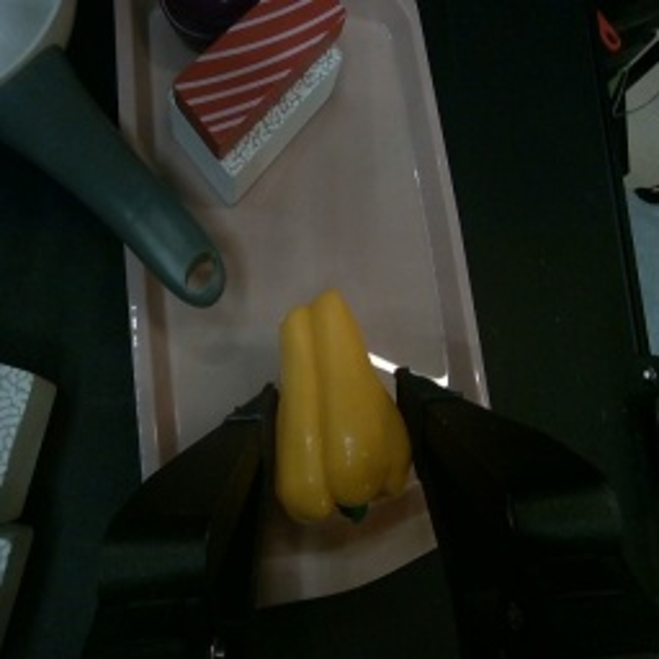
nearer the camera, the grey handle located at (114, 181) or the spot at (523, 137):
The grey handle located at (114, 181).
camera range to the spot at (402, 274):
19.4 cm.
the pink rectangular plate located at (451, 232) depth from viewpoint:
19.5 cm.
